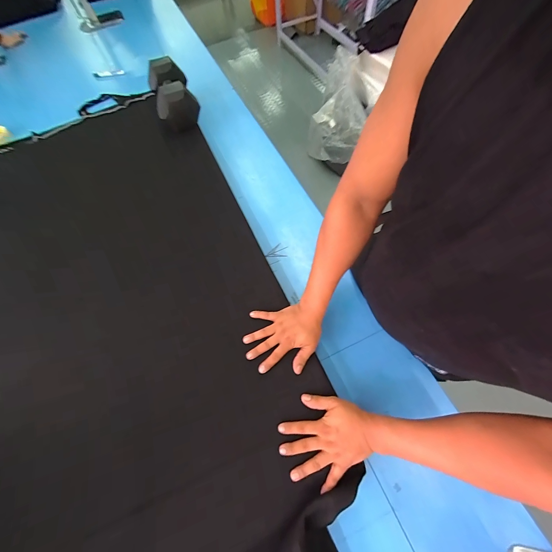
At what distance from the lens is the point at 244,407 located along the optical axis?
1.574ft

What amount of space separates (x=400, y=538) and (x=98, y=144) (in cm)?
150.0

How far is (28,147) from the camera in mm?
944

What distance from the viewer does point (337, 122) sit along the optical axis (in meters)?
1.491

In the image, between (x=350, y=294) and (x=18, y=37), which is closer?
(x=350, y=294)

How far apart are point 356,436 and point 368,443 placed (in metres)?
0.020

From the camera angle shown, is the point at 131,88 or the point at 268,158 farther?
the point at 131,88

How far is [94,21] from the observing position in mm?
1482

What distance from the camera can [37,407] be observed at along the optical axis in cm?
40.2

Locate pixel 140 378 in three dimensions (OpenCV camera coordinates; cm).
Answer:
(-26.6, 20.1, 47.3)

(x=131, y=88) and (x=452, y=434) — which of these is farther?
(x=131, y=88)

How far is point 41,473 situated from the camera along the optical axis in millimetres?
376

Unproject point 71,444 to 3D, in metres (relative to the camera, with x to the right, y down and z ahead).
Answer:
(-0.343, 0.283, 0.405)

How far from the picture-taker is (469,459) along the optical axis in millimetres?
309

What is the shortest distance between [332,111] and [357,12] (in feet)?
3.059

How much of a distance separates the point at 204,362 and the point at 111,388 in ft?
0.559

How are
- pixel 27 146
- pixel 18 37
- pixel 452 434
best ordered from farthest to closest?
pixel 18 37, pixel 27 146, pixel 452 434

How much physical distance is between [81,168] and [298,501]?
4.415 ft

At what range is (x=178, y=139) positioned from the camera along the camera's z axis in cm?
88.7

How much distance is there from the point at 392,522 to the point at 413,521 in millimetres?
35

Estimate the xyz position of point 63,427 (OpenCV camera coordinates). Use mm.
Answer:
(-360, 257, 409)

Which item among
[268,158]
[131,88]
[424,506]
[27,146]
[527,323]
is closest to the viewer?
[527,323]

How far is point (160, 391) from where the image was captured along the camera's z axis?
0.475 m
